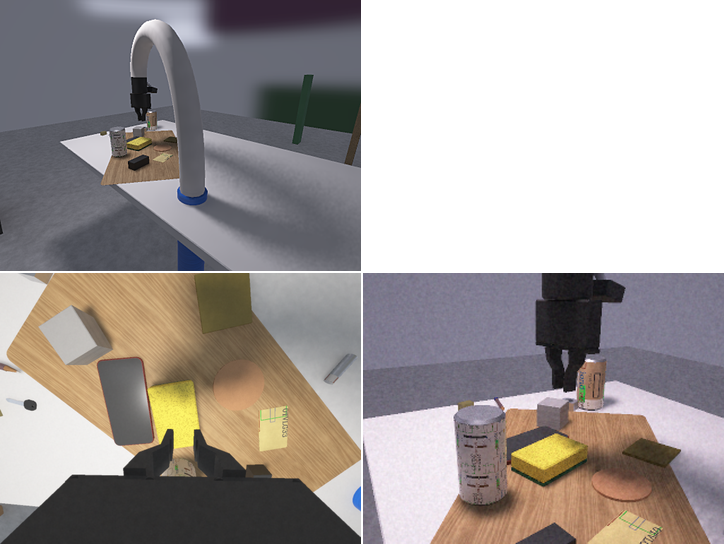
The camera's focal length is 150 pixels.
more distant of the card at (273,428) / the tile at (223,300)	The card.
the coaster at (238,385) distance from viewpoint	253 mm.
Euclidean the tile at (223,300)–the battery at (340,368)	218 mm.
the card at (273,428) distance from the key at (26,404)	444 mm.
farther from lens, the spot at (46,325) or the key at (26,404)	The key at (26,404).
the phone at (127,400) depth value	253 mm.
